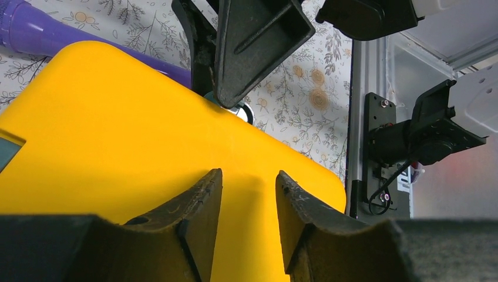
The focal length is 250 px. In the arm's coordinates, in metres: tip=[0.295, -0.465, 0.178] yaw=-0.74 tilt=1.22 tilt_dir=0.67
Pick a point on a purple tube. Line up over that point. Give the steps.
Purple tube: pixel (33, 34)
Spot straight below the gripper: (240, 178)
Gap right in the image: about -0.165 m
Gap up in the image: about 0.141 m
Image right, in the arm's axes = (cos(yaw), sin(yaw)) = (cos(-0.74), sin(-0.74)) = (0.738, -0.674)
Image up, in the arm's axes = (-sin(yaw), cos(yaw)) = (0.674, 0.738)
Move = gap right * image right + gap up * image up = -0.165 * (0.738, -0.674) + 0.141 * (0.674, 0.738) = (-0.027, 0.215) m
New position = tip + move = (0.295, -0.465) + (-0.027, 0.215) = (0.268, -0.250) m
Length of the move = sqrt((-0.027)^2 + 0.215^2) = 0.217 m
Lined up to begin with (within 0.02 m)? 0.217 >= 0.02, so no
